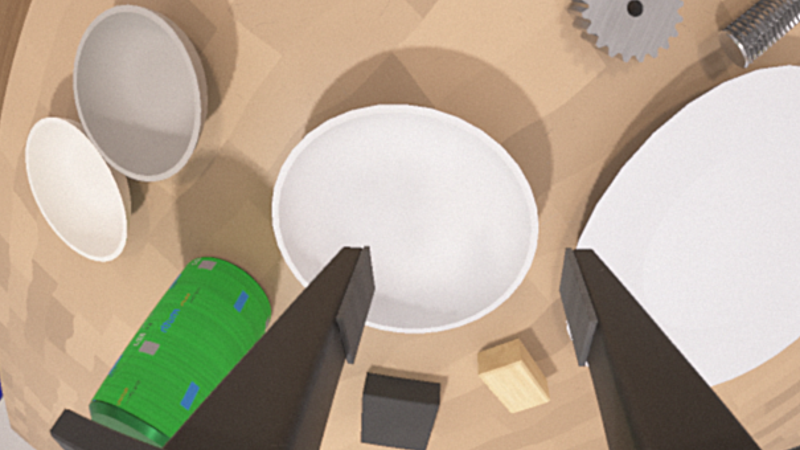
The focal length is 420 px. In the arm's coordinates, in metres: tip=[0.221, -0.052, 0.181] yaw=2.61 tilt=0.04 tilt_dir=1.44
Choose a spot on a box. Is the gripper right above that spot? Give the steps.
Box: at (398, 412)
Going straight down, the gripper lands at: (465, 136)
Gap right in the picture ≈ -0.045 m
Gap up in the picture ≈ -0.195 m
Picture right, in the arm's axes = (cos(yaw), sin(yaw)) = (cos(2.61), sin(2.61)) = (-0.862, 0.507)
Picture up, in the arm's axes = (-sin(yaw), cos(yaw)) = (-0.507, -0.862)
Move = gap right × picture right + gap up × picture up = -0.045 × (-0.862, 0.507) + (-0.195) × (-0.507, -0.862) = (0.138, 0.145) m
Goal = tip + move = (0.221, -0.052) + (0.138, 0.145) = (0.359, 0.093) m
Length of the move = √(0.138² + 0.145²) = 0.200 m
Lined up (within 0.02 m)? 0.200 ≥ 0.02, so no
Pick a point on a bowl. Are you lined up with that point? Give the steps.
Bowl: at (409, 213)
Going straight down, the gripper lands at: (465, 136)
Gap right in the picture ≈ -0.028 m
Gap up in the picture ≈ -0.045 m
Picture right, in the arm's axes = (cos(yaw), sin(yaw)) = (cos(2.61), sin(2.61)) = (-0.862, 0.507)
Picture up, in the arm's axes = (-sin(yaw), cos(yaw)) = (-0.507, -0.862)
Move = gap right × picture right + gap up × picture up = -0.028 × (-0.862, 0.507) + (-0.045) × (-0.507, -0.862) = (0.047, 0.025) m
Goal = tip + move = (0.221, -0.052) + (0.047, 0.025) = (0.268, -0.027) m
Length of the move = √(0.047² + 0.025²) = 0.053 m
Lined up (within 0.02 m)? 0.053 ≥ 0.02, so no
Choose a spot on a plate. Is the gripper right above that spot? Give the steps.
Plate: at (745, 215)
Going straight down, the gripper lands at: (465, 136)
Gap right in the picture ≈ 0.163 m
Gap up in the picture ≈ -0.048 m
Picture right, in the arm's axes = (cos(yaw), sin(yaw)) = (cos(2.61), sin(2.61)) = (-0.862, 0.507)
Picture up, in the arm's axes = (-sin(yaw), cos(yaw)) = (-0.507, -0.862)
Move = gap right × picture right + gap up × picture up = 0.163 × (-0.862, 0.507) + (-0.048) × (-0.507, -0.862) = (-0.116, 0.124) m
Goal = tip + move = (0.221, -0.052) + (-0.116, 0.124) = (0.105, 0.072) m
Length of the move = √((-0.116)² + 0.124²) = 0.170 m
Lined up (within 0.02 m)? 0.170 ≥ 0.02, so no
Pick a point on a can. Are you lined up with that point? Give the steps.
Can: at (183, 351)
Going straight down, the gripper lands at: (465, 136)
Gap right in the picture ≈ -0.135 m
Gap up in the picture ≈ -0.082 m
Picture right, in the arm's axes = (cos(yaw), sin(yaw)) = (cos(2.61), sin(2.61)) = (-0.862, 0.507)
Picture up, in the arm's axes = (-sin(yaw), cos(yaw)) = (-0.507, -0.862)
Move = gap right × picture right + gap up × picture up = -0.135 × (-0.862, 0.507) + (-0.082) × (-0.507, -0.862) = (0.158, 0.002) m
Goal = tip + move = (0.221, -0.052) + (0.158, 0.002) = (0.379, -0.050) m
Length of the move = √(0.158² + 0.002²) = 0.158 m
Lined up (within 0.02 m)? 0.158 ≥ 0.02, so no
